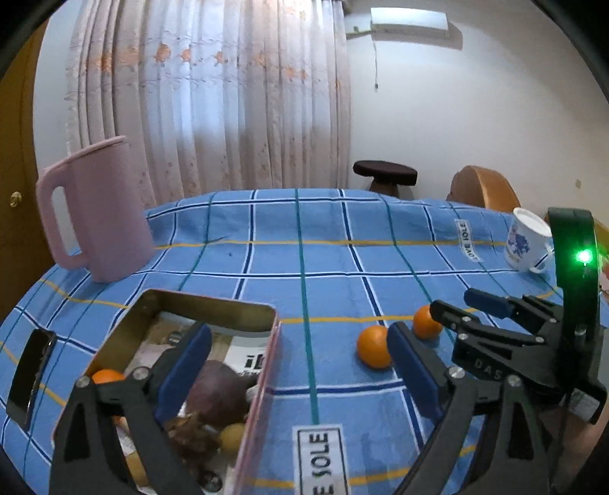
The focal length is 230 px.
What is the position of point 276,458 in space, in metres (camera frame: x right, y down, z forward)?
(-0.015, 0.140, 0.120)

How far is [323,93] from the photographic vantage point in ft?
5.40

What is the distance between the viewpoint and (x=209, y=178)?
1.13m

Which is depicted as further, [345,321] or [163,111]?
[163,111]

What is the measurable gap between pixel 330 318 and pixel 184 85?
1.15 meters

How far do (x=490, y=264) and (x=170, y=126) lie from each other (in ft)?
3.82

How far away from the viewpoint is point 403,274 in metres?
0.30

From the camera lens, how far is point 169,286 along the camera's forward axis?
276 millimetres

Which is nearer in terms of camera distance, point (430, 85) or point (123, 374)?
point (123, 374)

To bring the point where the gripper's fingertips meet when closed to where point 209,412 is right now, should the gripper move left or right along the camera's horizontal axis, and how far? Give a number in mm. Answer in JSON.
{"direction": "left", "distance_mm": 56}

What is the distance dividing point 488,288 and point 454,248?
10.7 centimetres

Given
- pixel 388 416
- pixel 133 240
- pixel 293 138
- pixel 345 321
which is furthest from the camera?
pixel 293 138

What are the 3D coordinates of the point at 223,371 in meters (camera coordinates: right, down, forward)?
(-0.050, 0.075, 0.140)

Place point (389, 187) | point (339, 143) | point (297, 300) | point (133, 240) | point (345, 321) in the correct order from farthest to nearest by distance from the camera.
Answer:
point (339, 143)
point (389, 187)
point (133, 240)
point (297, 300)
point (345, 321)

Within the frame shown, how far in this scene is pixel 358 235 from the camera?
1.196 feet

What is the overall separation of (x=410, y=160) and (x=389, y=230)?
227.9 cm

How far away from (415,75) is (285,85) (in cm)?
149.2

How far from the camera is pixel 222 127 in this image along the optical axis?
3.368 feet

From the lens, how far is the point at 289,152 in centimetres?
155.5

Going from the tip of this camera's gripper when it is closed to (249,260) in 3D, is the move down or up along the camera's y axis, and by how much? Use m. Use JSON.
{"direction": "up", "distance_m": 0.035}

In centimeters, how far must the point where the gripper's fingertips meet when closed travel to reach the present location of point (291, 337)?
9.5

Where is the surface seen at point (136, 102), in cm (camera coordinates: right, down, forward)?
(-64.0, -62.6, 59.6)

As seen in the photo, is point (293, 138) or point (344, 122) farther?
point (344, 122)

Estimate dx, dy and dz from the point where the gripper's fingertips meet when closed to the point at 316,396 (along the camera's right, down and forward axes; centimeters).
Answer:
(1.5, 7.4, 3.4)

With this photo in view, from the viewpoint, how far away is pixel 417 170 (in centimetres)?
212.7

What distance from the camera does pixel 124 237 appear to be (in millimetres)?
284

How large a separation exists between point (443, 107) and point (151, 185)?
255.1 centimetres
